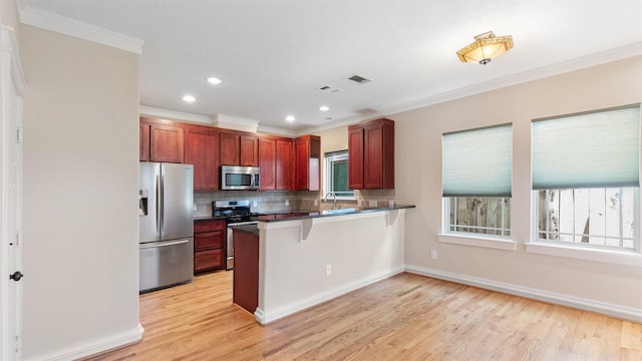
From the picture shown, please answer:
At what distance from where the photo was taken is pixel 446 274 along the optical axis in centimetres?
423

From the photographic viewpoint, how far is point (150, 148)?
14.5 ft

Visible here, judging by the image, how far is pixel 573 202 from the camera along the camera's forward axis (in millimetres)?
3387

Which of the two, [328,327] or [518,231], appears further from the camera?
[518,231]

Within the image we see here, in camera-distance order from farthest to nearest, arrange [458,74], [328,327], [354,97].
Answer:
[354,97] → [458,74] → [328,327]

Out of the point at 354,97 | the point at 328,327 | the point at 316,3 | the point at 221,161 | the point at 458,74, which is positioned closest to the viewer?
the point at 316,3

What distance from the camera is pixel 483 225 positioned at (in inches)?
163

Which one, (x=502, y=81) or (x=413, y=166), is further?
(x=413, y=166)

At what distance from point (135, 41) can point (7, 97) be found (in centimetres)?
141

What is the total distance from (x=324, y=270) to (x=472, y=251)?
207 centimetres

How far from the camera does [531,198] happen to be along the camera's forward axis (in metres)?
3.50

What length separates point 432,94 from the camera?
4.29 m

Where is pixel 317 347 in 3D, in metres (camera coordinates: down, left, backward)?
(1.40, 0.03, -2.48)

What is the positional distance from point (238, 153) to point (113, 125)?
2940 mm

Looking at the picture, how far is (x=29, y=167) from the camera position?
7.07ft

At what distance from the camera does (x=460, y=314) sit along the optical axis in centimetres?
311

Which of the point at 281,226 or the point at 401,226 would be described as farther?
the point at 401,226

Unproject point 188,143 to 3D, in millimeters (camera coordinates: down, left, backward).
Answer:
(-596, 2164, -4816)

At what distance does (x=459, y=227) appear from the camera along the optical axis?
4312 millimetres

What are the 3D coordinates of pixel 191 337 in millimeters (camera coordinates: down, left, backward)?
(1401, 1160, -2641)

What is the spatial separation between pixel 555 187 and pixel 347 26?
9.56 ft

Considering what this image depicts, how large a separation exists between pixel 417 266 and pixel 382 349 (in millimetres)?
2342

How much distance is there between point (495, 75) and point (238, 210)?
4619 mm
